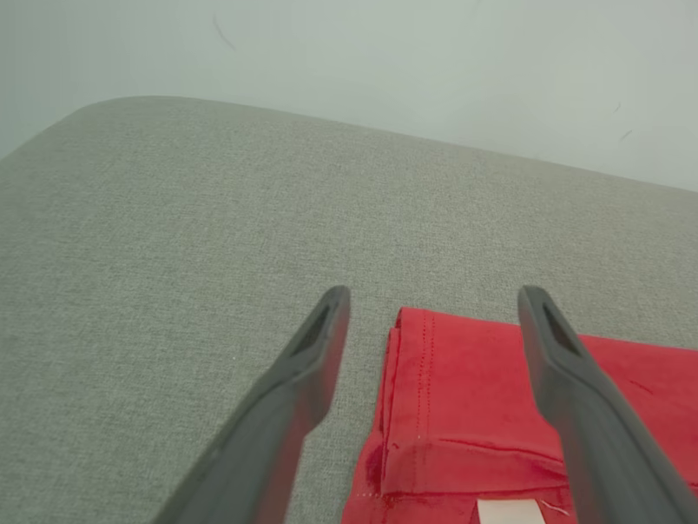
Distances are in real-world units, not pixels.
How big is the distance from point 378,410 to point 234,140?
273 millimetres

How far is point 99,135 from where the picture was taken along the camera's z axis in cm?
38.0

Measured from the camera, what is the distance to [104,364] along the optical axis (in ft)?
0.719

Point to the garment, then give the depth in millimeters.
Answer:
(655,406), 199 millimeters

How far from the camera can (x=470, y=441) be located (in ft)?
0.595

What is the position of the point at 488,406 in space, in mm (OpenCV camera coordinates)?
(66, 69, 194)

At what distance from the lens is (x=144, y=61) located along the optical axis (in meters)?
0.591

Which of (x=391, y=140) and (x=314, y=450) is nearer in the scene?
(x=314, y=450)

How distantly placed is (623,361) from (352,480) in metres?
0.162

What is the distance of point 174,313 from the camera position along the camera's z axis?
0.241 m

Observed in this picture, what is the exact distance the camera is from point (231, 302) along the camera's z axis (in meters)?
0.246

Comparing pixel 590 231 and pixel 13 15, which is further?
pixel 13 15

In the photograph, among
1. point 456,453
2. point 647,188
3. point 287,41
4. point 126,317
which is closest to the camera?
point 456,453

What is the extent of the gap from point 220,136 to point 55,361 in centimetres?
22.6

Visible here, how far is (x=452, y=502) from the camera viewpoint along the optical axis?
16.6 cm

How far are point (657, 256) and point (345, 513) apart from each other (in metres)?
0.300

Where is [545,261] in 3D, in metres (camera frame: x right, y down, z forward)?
(0.139, 0.000, 0.283)

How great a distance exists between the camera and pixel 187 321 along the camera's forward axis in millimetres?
236
